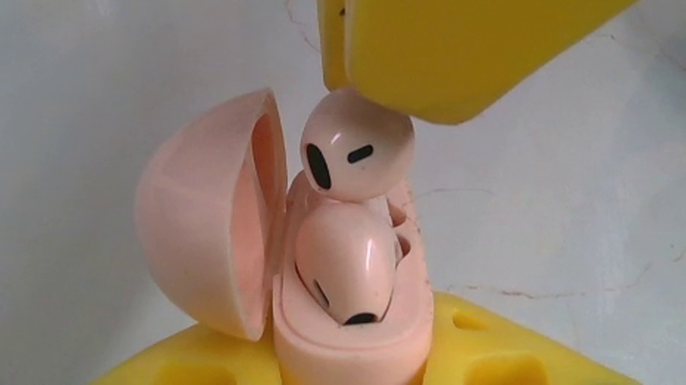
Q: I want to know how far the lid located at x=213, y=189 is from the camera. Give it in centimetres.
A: ~6.8 centimetres
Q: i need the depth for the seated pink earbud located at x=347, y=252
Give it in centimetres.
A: ~6.9 centimetres
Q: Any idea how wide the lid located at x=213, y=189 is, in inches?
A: ~0.8 inches
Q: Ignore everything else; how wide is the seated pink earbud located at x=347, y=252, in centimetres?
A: ~1.3 centimetres
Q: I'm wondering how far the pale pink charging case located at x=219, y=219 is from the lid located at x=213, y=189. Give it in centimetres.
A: ~0.5 centimetres
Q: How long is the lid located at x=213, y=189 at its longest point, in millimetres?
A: ~30 millimetres
